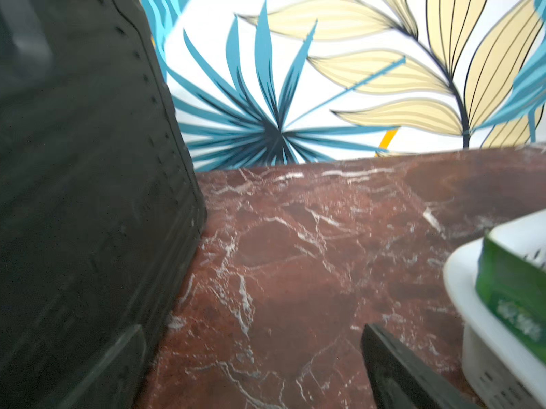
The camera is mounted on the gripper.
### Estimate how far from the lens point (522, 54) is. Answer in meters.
0.390

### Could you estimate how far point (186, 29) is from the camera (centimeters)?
35.2

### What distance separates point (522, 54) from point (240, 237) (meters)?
0.507

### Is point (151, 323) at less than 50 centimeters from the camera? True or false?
True.

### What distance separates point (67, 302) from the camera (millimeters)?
126

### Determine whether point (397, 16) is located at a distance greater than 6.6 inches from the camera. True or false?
True.

